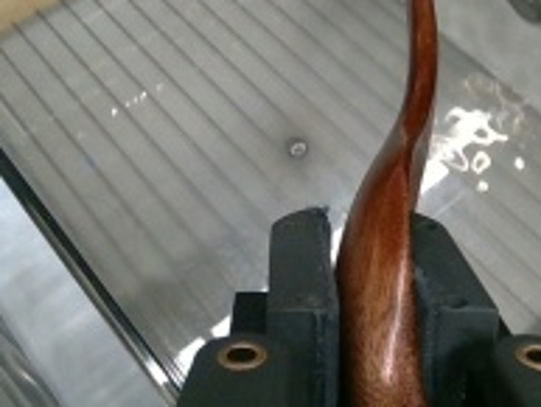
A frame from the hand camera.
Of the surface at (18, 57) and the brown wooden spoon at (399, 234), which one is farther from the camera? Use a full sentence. In this photo, of the brown wooden spoon at (399, 234) and the surface at (18, 57), the more distant one is the surface at (18, 57).
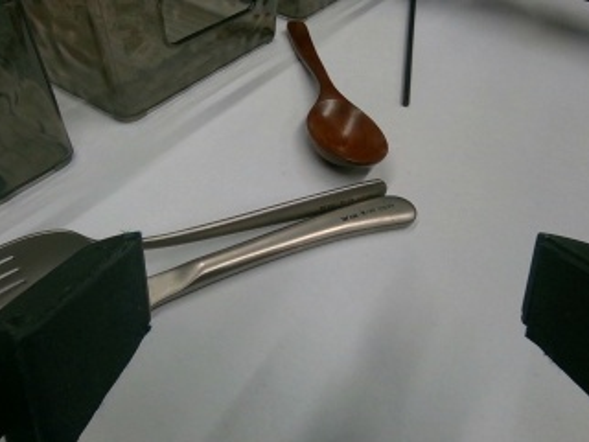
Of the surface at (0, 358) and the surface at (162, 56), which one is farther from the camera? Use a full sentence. In this photo, of the surface at (162, 56) and the surface at (0, 358), the more distant one is the surface at (162, 56).
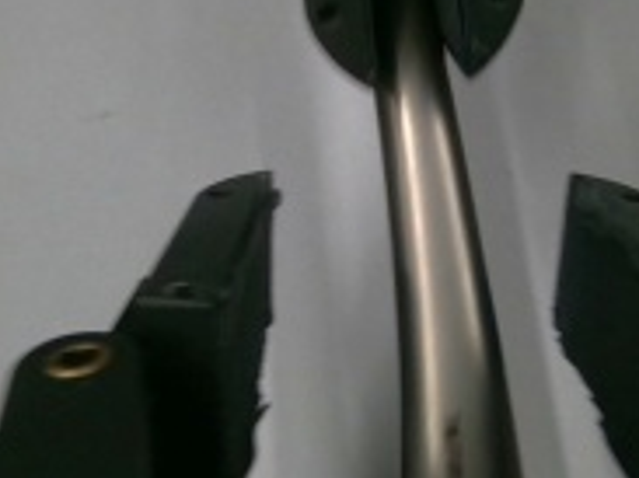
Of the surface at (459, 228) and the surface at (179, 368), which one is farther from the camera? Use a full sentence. In this photo, of the surface at (179, 368) and the surface at (459, 228), the more distant one is the surface at (459, 228).
